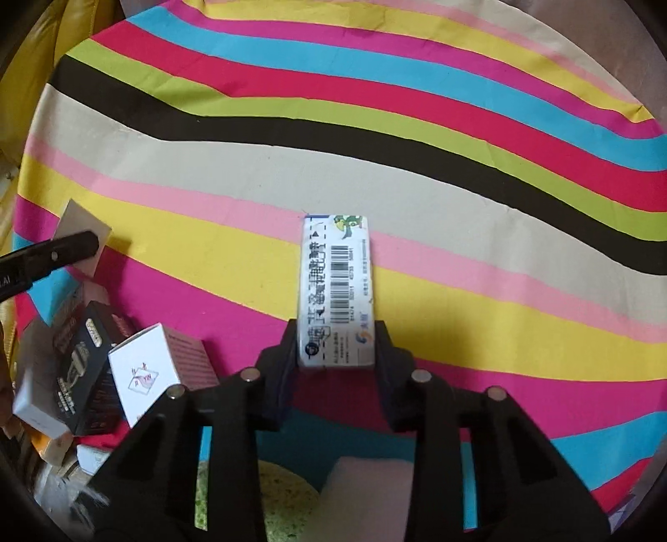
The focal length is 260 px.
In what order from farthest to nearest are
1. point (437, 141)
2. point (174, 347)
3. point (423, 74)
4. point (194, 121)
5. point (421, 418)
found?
point (423, 74)
point (194, 121)
point (437, 141)
point (174, 347)
point (421, 418)

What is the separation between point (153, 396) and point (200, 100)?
29.7 centimetres

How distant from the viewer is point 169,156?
0.640 feet

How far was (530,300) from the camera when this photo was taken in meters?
0.132

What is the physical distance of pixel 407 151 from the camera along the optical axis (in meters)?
0.189

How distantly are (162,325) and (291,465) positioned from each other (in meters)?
0.091

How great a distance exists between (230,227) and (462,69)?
1.094 ft

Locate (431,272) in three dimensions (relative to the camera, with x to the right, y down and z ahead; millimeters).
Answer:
(55, 7, 142)

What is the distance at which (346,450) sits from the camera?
0.100m

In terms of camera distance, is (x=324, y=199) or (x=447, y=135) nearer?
(x=324, y=199)

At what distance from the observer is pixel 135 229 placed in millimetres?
158

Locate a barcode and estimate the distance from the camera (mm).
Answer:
(336,288), 112 mm

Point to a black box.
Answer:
(84, 375)

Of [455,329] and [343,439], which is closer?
[343,439]

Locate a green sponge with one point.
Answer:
(284, 500)

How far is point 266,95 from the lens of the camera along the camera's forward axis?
236 mm

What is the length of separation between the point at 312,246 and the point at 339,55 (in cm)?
29.5

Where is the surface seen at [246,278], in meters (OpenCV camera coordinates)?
(-0.052, 0.011, 0.141)

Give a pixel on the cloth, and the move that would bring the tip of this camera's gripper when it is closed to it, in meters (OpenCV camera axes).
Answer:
[459, 167], offset (0.099, -0.113, 0.055)

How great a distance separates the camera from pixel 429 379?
75mm

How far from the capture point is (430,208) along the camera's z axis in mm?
163
